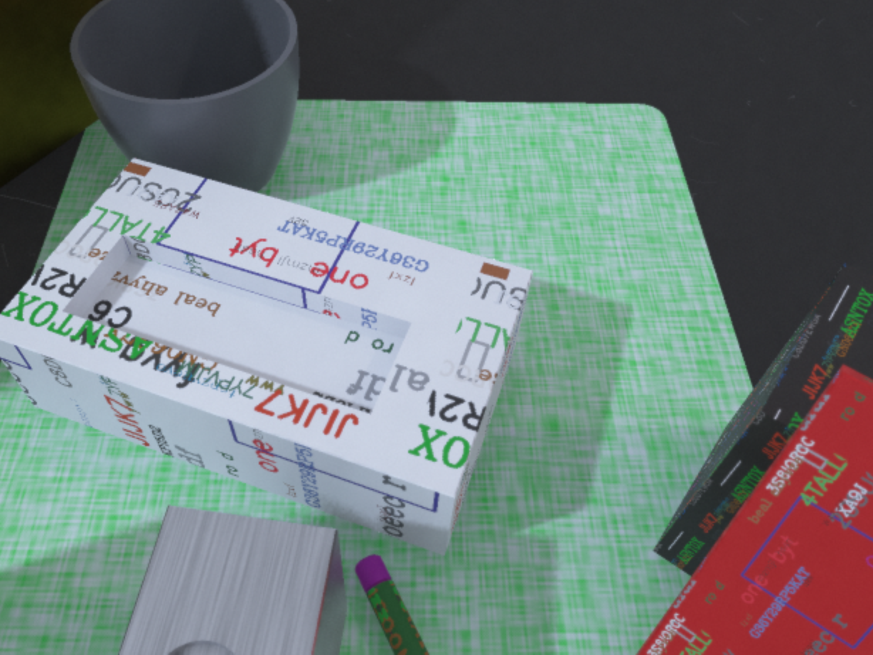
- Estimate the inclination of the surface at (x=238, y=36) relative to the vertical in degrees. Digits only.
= 8
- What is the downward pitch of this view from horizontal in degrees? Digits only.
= 54
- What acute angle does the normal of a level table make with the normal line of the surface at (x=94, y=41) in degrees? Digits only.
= 88
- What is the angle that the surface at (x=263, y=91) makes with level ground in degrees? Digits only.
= 89
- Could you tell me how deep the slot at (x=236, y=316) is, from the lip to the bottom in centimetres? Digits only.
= 1.1
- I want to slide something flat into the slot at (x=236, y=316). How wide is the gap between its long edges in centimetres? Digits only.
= 3.9
